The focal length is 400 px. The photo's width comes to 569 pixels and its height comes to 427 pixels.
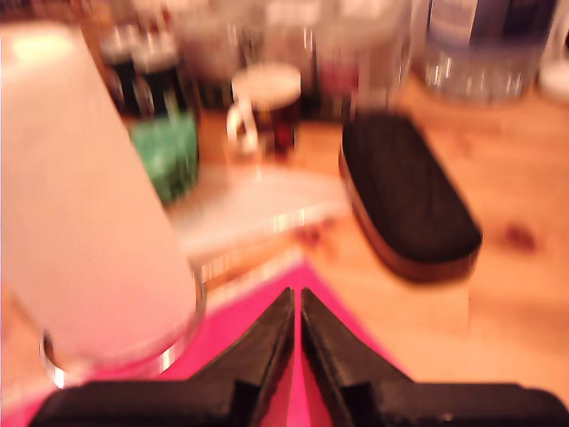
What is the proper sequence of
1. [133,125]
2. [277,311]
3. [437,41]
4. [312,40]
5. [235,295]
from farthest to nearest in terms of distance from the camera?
[133,125] > [437,41] > [312,40] > [235,295] > [277,311]

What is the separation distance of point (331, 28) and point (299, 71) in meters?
0.065

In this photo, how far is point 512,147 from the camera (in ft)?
1.515

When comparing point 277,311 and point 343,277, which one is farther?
point 343,277

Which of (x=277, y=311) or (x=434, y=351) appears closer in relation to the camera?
(x=277, y=311)

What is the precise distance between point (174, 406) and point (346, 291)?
0.294 metres

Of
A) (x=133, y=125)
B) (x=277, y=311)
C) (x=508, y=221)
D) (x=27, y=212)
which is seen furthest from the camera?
(x=133, y=125)

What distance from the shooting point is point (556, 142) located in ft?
1.514

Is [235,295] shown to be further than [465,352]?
Yes

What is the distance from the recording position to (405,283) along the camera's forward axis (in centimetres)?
33.8

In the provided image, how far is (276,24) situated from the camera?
497 millimetres

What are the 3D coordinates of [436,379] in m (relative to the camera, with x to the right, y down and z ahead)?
(0.101, 0.113, 0.279)

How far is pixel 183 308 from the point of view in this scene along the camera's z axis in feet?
1.032

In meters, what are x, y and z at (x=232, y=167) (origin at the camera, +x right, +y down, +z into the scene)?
(-0.070, -0.058, 0.482)

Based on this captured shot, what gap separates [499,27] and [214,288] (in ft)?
1.427

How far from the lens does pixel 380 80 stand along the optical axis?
47.7 cm

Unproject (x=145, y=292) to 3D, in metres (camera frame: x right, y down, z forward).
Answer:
(-0.099, 0.052, 0.275)

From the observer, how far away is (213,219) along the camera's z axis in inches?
16.34

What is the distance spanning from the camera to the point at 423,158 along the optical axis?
0.388 meters

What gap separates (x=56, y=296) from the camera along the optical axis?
0.801 ft

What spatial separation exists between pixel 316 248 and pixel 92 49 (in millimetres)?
435

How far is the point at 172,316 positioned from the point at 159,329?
0.51 inches

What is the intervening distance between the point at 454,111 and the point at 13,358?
54.4 cm
